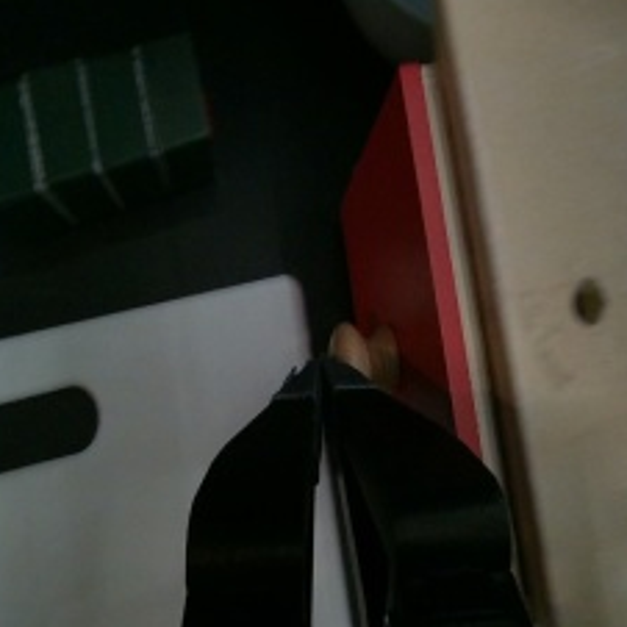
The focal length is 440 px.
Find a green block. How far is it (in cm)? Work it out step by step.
Location: (170, 70)
Opposite edges: (154, 117), (203, 105)
Apparent size = sqrt((203 - 154)^2 + (117 - 105)^2) = 50 px
True size: about 2.1 cm
Depth = focal length * true size / apparent size = 440 * 2.1 / 50 = 18.5 cm
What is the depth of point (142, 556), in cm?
19.5
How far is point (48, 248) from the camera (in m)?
0.209
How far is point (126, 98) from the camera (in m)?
0.181
